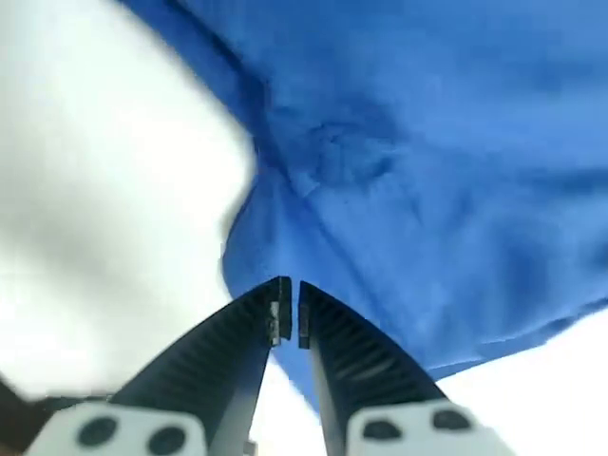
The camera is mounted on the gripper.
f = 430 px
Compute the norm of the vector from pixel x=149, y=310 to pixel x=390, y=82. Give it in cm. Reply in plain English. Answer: Roughly 13 cm in a straight line.
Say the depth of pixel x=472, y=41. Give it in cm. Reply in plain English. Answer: Estimated at 13 cm.
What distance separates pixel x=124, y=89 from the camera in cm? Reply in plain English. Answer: Estimated at 14 cm.
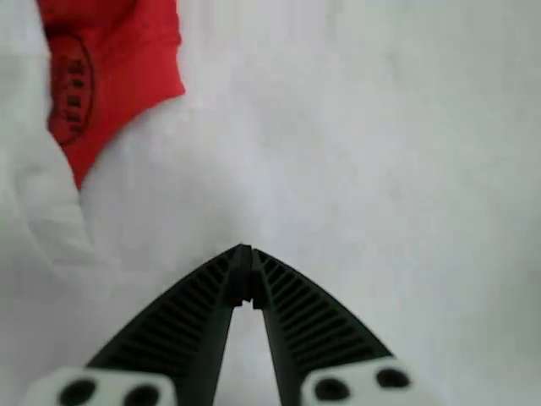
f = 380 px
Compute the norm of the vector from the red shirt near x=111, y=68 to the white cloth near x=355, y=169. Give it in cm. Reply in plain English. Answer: Roughly 8 cm in a straight line.
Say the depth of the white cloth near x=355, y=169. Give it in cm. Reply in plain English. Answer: Estimated at 12 cm.
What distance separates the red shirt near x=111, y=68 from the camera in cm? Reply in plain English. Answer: Estimated at 11 cm.
